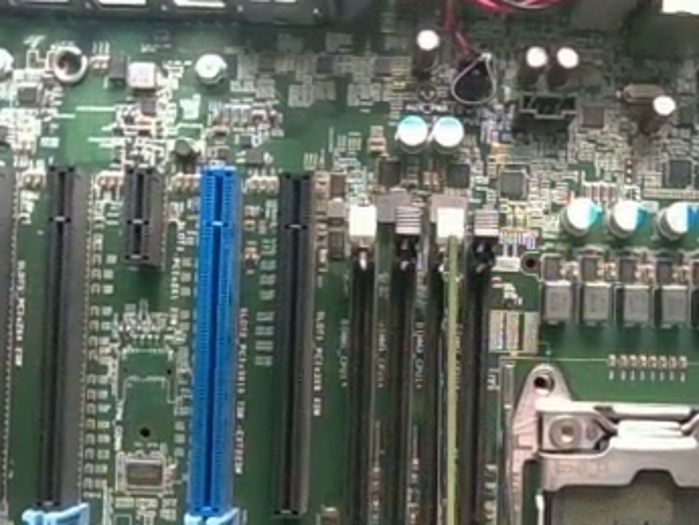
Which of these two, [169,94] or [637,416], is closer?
[637,416]

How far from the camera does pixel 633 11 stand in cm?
21.1

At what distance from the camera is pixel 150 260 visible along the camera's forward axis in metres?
0.214

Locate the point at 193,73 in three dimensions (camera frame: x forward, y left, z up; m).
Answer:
(0.230, 0.042, 0.051)

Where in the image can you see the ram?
(450,438)

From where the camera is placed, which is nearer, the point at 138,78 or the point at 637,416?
the point at 637,416

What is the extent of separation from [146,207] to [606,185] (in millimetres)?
124

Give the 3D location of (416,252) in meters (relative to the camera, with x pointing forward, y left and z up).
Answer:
(0.209, -0.018, 0.002)

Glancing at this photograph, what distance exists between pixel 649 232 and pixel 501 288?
1.72 inches

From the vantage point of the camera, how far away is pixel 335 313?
0.219m

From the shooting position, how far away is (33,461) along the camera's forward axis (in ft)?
0.718

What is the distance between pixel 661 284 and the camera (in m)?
0.214

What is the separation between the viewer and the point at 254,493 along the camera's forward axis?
21.4 cm

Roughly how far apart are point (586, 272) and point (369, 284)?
0.059 meters

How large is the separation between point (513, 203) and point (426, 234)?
2.6cm

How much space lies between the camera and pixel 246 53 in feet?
0.753

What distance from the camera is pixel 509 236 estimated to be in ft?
0.716
